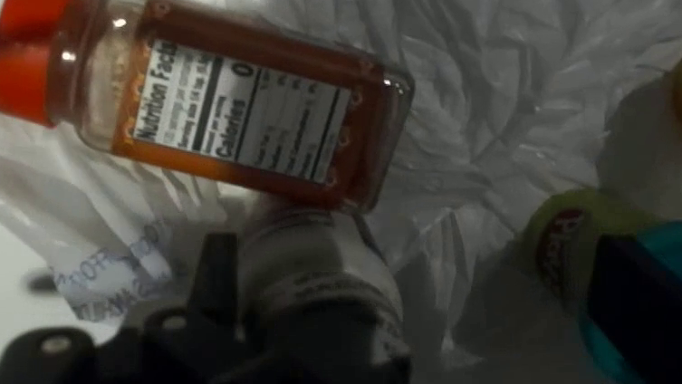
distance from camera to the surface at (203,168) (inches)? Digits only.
6.8
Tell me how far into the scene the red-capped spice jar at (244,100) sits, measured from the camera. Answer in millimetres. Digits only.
167
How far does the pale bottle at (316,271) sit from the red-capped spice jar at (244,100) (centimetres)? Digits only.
4.7
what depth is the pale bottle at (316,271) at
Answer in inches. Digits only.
6.3
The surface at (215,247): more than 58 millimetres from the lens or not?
Yes.
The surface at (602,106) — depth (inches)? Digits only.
8.7
